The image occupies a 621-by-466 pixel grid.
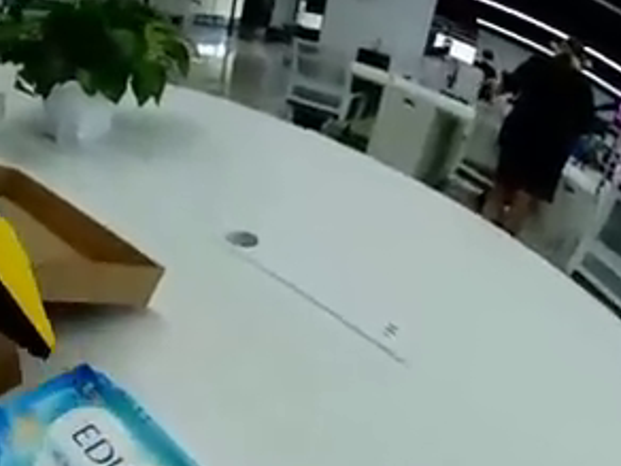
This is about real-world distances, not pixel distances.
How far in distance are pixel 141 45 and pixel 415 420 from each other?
0.686 m

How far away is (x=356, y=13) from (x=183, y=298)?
5641 mm

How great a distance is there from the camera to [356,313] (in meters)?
0.500

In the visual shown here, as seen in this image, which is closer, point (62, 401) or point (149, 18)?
point (62, 401)

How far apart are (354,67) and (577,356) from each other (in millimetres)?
2937

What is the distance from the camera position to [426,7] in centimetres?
502.2

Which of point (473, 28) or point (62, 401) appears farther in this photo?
point (473, 28)

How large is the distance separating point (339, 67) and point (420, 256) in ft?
9.241

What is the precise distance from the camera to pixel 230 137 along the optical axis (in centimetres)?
94.6

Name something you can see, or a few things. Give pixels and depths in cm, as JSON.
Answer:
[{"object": "desk", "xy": [449, 447], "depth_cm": 36.7}]

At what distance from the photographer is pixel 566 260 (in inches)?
94.85

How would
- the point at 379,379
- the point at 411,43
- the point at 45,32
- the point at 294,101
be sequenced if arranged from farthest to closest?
the point at 411,43
the point at 294,101
the point at 45,32
the point at 379,379

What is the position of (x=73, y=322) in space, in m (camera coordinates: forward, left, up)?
(0.363, 0.214, -0.076)

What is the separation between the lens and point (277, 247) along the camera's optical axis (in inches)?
22.68

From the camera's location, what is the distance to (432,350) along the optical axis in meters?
0.486

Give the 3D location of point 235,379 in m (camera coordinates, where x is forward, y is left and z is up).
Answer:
(0.361, 0.062, -0.123)

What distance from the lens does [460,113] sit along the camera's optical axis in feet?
10.403

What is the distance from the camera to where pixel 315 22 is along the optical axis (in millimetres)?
5493
